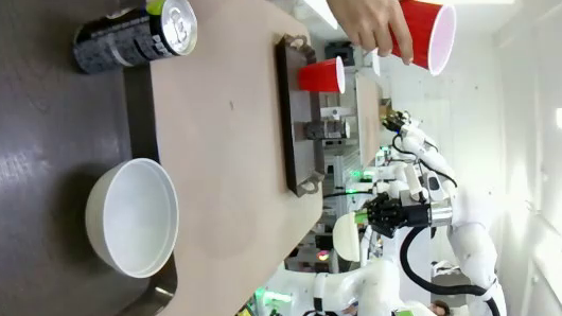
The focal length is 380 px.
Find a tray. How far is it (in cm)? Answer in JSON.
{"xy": [310, 165], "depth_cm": 99.9}
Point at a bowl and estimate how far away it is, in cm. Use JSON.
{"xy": [133, 210], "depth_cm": 38.3}
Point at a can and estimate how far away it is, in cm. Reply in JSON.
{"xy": [136, 37], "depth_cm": 29.9}
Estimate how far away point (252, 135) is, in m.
0.74
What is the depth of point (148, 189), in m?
0.39
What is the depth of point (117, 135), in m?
0.40
